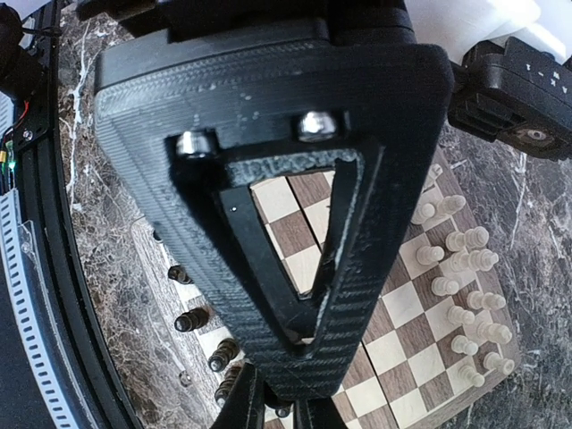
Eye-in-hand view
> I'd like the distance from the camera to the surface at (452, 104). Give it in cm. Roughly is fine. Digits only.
9
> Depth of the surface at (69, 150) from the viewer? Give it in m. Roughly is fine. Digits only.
0.29
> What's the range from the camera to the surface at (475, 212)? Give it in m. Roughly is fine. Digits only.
0.27
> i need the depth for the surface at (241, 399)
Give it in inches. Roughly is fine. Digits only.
3
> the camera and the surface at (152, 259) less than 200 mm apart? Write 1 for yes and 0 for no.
0
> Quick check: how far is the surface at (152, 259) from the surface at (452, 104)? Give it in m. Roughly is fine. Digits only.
0.24
